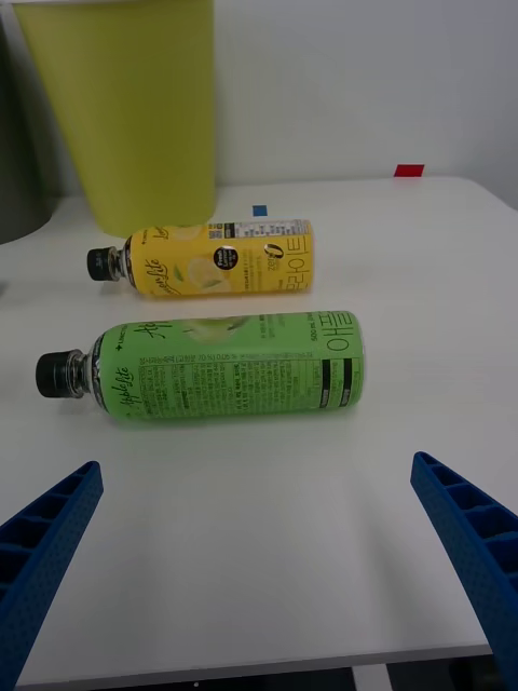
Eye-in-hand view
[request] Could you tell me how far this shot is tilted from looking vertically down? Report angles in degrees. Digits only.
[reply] 51
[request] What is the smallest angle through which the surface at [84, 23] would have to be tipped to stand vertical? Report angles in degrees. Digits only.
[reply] 7
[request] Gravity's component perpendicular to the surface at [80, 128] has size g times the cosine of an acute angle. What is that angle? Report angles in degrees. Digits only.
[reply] 83
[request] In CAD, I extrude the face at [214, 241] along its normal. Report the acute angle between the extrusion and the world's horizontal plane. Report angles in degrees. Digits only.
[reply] 54
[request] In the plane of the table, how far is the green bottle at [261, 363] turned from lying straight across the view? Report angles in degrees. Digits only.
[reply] 3
